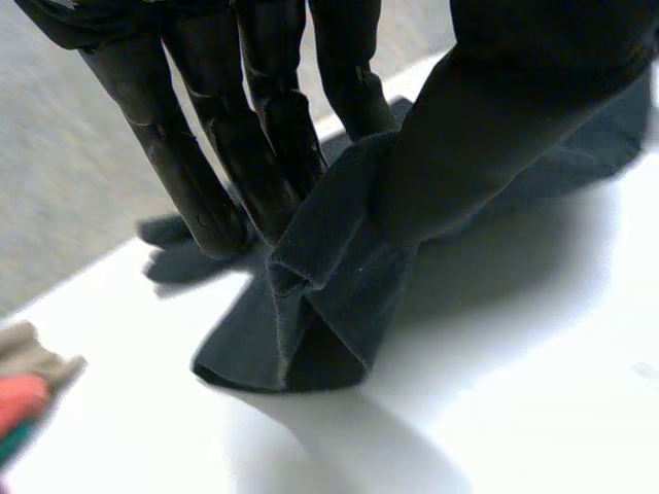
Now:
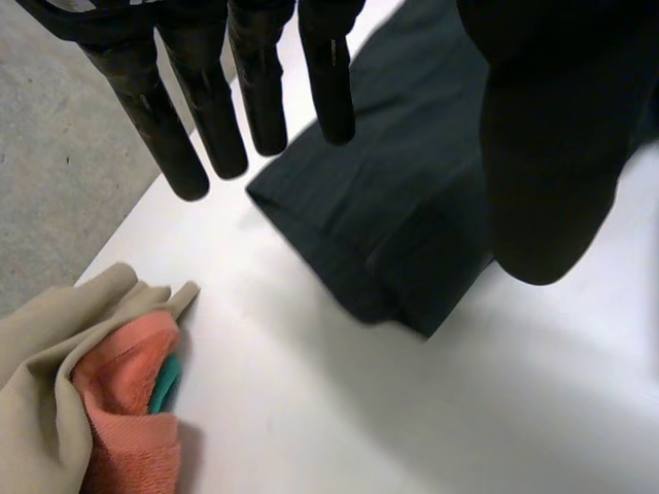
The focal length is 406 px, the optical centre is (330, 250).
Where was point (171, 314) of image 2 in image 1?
[44, 380]
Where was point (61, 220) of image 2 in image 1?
[12, 261]
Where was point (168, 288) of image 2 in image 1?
[54, 356]
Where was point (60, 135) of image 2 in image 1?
[45, 191]
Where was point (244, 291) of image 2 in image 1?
[118, 377]
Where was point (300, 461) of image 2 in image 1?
out of view
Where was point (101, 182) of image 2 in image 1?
[64, 238]
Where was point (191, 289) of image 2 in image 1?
[76, 362]
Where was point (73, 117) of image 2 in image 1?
[63, 181]
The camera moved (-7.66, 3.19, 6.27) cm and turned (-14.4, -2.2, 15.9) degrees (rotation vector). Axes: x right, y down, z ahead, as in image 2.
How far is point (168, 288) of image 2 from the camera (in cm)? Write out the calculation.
Same point in image 1: (54, 356)
Lens distortion: small
Without the rotation = (54, 356) rotated by (14.4, 2.2, -15.9) degrees = (112, 315)
Parallax in x = 112 - 168 = -56 px
Pixels from centre = 112 - 330 = -218 px
Depth = (focal length * move right - pixels from centre * move ahead) / parallax = (406 * (-7.66) - (-218) * 6.27) / (-56) = (-3109.96 - (-1366.86)) / (-56) = -1743.1 / (-56) = 31.1 cm
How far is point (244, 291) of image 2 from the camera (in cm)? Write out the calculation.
Same point in image 1: (118, 377)
Lens distortion: small
Without the rotation = (118, 377) rotated by (14.4, 2.2, -15.9) degrees = (175, 317)
Parallax in x = 175 - 244 = -69 px
Pixels from centre = 175 - 330 = -155 px
Depth = (focal length * move right - pixels from centre * move ahead) / parallax = (406 * (-7.66) - (-155) * 6.27) / (-69) = (-3109.96 - (-971.85)) / (-69) = -2138.11 / (-69) = 31.0 cm
